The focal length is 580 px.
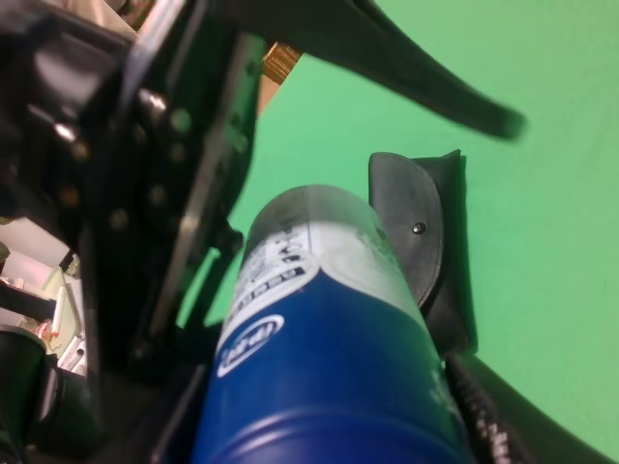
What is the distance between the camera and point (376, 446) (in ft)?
0.26

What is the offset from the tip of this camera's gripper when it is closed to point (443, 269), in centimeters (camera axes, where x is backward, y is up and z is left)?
(-25.9, 0.9, -8.4)

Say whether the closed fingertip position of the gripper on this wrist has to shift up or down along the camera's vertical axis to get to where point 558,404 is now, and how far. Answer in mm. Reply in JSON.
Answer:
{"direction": "down", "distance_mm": 60}

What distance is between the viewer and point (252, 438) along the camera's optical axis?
8.1 centimetres

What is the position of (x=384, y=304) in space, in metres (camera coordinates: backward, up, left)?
(-0.109, -0.013, -0.014)

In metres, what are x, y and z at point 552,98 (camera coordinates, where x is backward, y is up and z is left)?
(-0.427, 0.101, -0.178)

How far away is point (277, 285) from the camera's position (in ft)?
0.38

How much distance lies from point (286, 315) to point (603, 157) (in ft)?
1.11

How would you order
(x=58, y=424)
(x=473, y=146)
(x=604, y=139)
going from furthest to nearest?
(x=473, y=146) > (x=604, y=139) > (x=58, y=424)

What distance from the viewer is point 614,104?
38.8cm

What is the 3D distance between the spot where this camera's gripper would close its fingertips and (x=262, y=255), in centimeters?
3.3

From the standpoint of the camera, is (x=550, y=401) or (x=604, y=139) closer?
(x=550, y=401)

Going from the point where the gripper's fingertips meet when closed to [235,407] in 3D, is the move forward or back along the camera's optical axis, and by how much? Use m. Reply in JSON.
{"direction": "back", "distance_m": 0.031}

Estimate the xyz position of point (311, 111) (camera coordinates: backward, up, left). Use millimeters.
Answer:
(-653, 140, -5)

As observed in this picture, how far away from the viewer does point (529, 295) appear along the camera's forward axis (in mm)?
360

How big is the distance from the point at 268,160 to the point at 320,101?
0.290 ft

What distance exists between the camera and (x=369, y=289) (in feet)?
0.37

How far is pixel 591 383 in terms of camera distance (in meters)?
0.31

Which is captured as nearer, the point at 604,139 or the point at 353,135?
the point at 604,139

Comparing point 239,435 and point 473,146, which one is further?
point 473,146

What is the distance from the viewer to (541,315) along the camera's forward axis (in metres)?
0.35

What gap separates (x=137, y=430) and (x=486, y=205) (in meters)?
0.37

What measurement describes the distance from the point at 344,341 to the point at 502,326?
29.3 centimetres

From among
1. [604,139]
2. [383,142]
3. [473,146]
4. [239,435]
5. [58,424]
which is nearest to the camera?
[239,435]

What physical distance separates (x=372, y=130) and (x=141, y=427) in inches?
19.50

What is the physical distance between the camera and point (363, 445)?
3.05 inches

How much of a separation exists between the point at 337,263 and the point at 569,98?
363mm
